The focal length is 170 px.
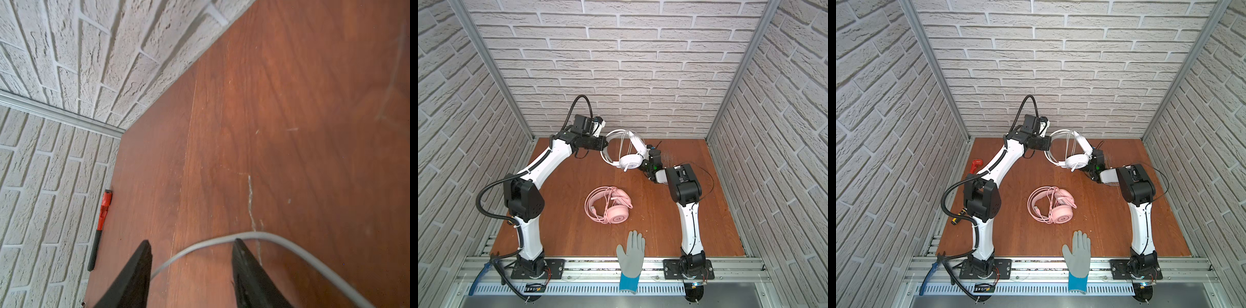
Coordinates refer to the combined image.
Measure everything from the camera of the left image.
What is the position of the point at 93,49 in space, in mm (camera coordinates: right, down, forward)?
(-210, -184, 305)

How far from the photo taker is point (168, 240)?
0.631 ft

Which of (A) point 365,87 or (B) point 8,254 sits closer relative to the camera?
(A) point 365,87

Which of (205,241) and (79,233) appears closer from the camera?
(205,241)

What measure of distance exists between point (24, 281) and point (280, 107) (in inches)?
32.31

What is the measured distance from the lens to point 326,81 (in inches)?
3.93

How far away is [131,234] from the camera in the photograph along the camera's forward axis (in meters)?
0.297

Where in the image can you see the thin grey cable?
(301,251)

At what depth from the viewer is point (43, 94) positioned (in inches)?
19.58

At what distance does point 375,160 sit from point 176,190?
0.556 feet

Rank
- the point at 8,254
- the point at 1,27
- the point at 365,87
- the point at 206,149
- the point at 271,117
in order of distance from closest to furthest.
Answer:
the point at 365,87 < the point at 271,117 < the point at 206,149 < the point at 1,27 < the point at 8,254

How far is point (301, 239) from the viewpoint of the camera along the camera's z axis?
0.092 meters

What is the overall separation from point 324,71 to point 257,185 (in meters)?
0.073

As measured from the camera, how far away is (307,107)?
105 mm

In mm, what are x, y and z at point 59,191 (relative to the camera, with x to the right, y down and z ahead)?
(-515, 123, 571)

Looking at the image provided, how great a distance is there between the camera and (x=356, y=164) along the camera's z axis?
8.2 centimetres

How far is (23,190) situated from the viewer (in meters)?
0.514

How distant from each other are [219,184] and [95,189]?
2.193ft
